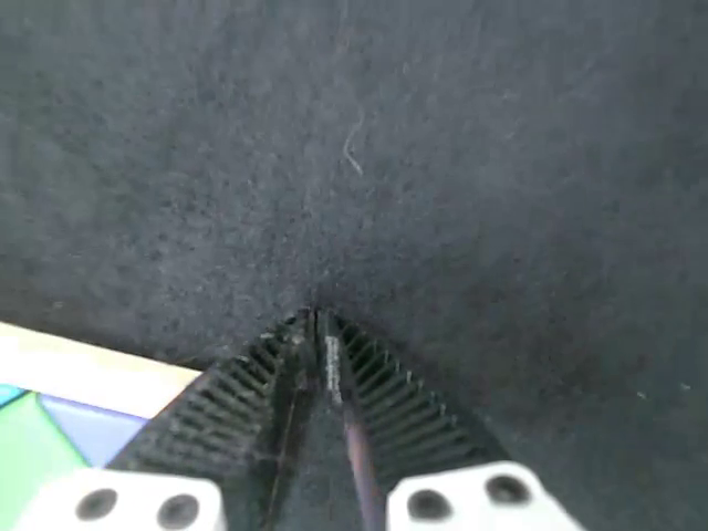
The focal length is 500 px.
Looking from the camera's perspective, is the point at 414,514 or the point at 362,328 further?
the point at 362,328

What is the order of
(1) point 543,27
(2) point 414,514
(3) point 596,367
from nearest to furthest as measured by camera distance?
(2) point 414,514 < (1) point 543,27 < (3) point 596,367

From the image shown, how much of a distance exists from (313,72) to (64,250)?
0.070 meters

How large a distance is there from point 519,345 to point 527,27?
0.073 m

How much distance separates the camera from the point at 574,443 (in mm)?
133

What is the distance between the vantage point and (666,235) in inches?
4.63

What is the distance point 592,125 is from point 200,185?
0.088 metres

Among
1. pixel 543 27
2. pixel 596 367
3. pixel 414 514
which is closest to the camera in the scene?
pixel 414 514

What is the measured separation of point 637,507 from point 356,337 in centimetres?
9.6

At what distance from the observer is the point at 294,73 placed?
0.107 meters

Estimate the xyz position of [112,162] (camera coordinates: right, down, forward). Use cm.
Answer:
(-5.2, -2.1, 11.1)

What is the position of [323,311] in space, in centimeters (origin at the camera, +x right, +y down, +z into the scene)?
(-0.6, 1.3, 12.2)

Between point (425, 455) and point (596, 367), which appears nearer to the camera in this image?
point (425, 455)

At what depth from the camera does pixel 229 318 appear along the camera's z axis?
12.2 cm

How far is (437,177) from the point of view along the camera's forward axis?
113 mm

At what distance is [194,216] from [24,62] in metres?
0.047

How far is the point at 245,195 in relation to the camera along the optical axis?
4.47 inches

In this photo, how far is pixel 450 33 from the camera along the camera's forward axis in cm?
10.5

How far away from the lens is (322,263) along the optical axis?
0.118 meters

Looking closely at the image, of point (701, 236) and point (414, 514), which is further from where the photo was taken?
point (701, 236)

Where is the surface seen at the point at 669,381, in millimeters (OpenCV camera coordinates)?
(82, 31, 128)

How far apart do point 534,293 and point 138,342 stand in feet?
0.317

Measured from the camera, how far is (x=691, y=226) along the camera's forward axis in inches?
4.61
